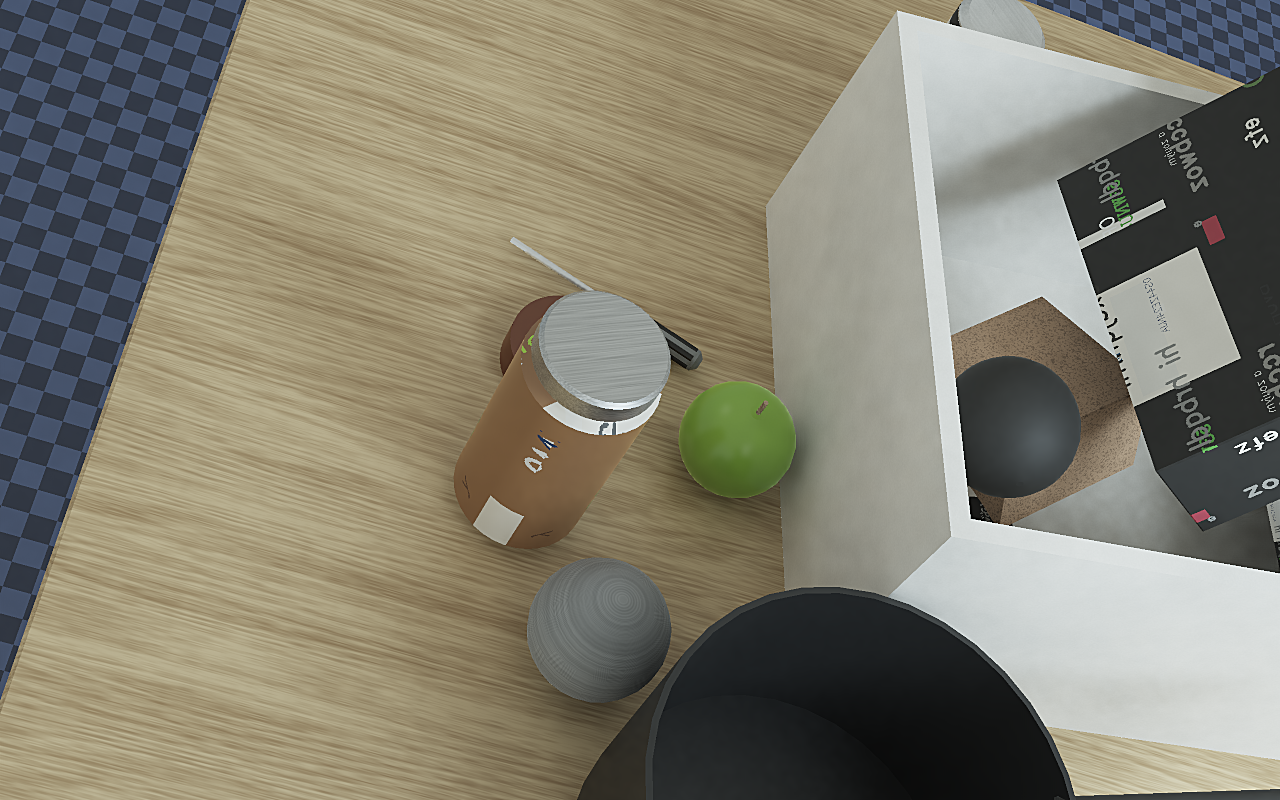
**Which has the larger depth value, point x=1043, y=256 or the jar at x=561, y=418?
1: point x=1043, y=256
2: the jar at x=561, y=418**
1

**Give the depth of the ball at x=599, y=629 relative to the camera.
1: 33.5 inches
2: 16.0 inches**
1

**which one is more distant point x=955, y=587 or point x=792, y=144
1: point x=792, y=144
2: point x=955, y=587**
1

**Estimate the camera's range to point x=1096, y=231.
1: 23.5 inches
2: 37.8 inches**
2

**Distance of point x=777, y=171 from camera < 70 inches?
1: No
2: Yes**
2

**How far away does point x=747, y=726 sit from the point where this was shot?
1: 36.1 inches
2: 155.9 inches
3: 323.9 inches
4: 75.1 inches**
1

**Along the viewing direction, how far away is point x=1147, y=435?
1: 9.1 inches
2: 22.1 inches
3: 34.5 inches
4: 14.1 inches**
3

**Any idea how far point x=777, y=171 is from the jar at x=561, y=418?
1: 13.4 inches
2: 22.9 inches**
1

